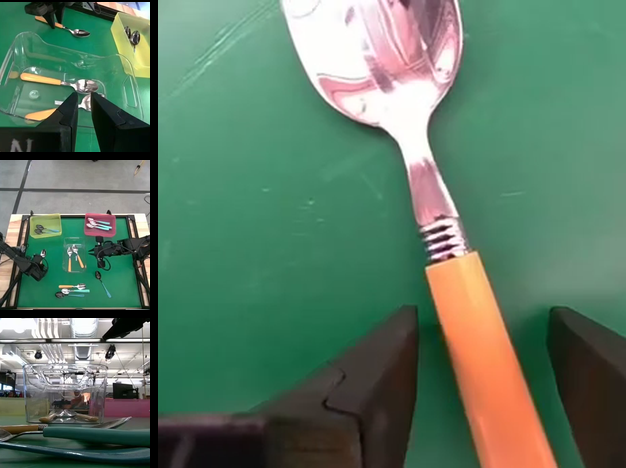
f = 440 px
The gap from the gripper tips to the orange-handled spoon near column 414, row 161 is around 4 centimeters.
